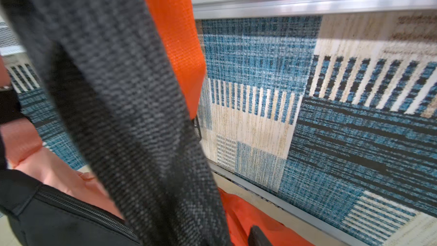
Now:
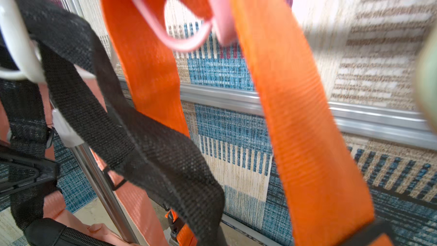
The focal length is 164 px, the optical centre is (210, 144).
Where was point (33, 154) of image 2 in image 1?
moved
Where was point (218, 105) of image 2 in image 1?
[234, 15]
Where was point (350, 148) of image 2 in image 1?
[435, 64]
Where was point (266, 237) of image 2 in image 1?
[283, 200]
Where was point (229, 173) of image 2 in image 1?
[243, 126]
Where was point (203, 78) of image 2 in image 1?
out of view
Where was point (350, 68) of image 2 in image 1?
out of view
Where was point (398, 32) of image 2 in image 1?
out of view
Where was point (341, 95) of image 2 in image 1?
out of view
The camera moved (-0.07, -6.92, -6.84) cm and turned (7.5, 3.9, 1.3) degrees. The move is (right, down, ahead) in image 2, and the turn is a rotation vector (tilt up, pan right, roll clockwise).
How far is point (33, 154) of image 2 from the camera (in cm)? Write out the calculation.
Same point in image 1: it moved, so can't triangulate
Depth by eye ≈ 15.9 cm
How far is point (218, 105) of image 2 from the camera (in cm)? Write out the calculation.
Same point in image 1: (234, 15)
Lens distortion: small, but non-square pixels can throw off triangulation
Depth by eye ≈ 32.5 cm
